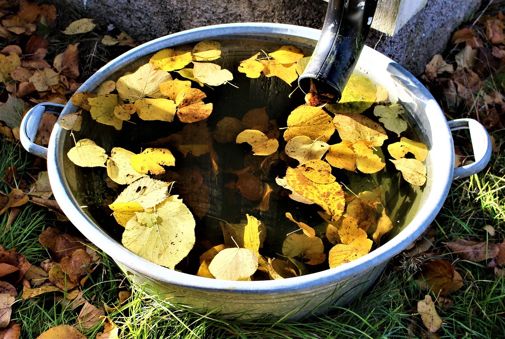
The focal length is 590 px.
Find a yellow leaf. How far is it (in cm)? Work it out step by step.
Position in the image: (162, 233)
Endpoints: (131, 250), (193, 217)
Size in the image = √((193 − 131)² + (250 − 217)²) = 70 px
Physical size ≈ 10.7 cm
Depth = focal length × physical size / size in the image = 590 × 10.7 / 70 = 90.2 cm
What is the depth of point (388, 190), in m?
1.007
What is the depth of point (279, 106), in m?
1.090
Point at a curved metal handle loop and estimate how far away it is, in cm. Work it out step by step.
Position in the image: (476, 144)
Endpoints: (472, 119), (474, 173)
Size in the image = √((474 − 472)² + (173 − 119)²) = 54 px
Physical size ≈ 8.6 cm
Depth = focal length × physical size / size in the image = 590 × 8.6 / 54 = 94.0 cm
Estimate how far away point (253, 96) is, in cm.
109.7
